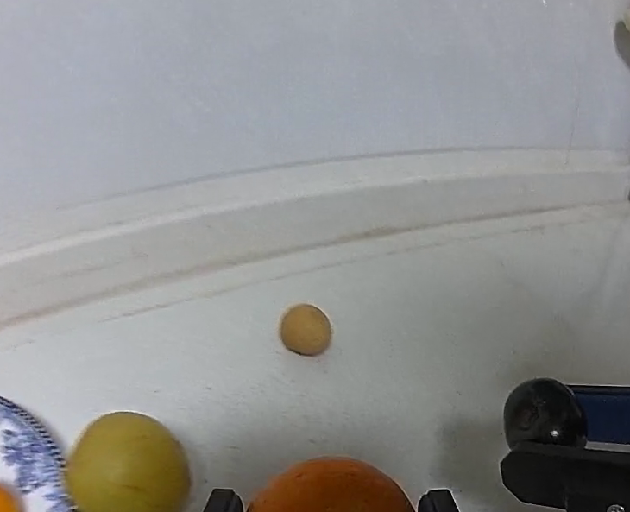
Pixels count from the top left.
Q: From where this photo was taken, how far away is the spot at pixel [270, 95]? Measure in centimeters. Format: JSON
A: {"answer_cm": 34.5}
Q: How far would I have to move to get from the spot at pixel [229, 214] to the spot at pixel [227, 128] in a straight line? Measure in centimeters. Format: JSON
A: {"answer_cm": 5.9}
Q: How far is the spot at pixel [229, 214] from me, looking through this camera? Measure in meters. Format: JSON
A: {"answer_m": 0.356}
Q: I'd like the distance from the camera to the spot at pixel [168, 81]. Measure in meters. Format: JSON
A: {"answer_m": 0.309}
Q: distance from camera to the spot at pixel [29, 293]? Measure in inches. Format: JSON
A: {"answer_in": 12.2}
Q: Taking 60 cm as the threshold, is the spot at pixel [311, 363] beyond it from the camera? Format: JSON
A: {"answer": false}
